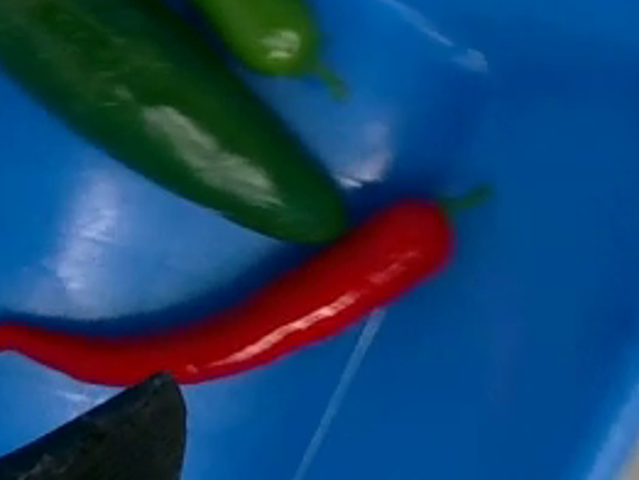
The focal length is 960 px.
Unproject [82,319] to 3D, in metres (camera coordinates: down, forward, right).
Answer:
(0.027, 0.347, -0.081)

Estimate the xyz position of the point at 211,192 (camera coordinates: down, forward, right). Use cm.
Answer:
(-1.6, 31.6, -3.4)

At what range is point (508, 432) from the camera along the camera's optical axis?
299 millimetres

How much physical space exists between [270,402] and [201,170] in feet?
0.346

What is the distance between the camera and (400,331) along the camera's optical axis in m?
0.365

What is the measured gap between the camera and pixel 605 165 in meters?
0.305

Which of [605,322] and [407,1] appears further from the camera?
[407,1]

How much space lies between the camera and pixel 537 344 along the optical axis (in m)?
0.304

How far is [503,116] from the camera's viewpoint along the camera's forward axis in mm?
361

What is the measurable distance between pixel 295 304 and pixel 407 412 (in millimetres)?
56

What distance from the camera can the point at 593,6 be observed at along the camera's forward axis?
27.5 cm

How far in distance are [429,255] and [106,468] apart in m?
0.236

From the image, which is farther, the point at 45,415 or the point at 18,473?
the point at 45,415

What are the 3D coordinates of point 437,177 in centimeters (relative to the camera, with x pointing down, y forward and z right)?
(-2.5, 36.7, 4.5)

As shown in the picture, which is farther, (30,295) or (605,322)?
(30,295)

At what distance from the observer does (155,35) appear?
29.9 centimetres

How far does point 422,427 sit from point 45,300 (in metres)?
0.136

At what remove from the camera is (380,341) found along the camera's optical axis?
371mm

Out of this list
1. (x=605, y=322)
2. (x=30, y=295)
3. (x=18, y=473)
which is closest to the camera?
(x=18, y=473)

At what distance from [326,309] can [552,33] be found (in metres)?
0.122

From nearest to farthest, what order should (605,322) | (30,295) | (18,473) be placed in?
1. (18,473)
2. (605,322)
3. (30,295)

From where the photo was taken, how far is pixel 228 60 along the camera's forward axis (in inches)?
13.16

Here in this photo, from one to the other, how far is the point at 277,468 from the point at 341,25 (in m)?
0.170
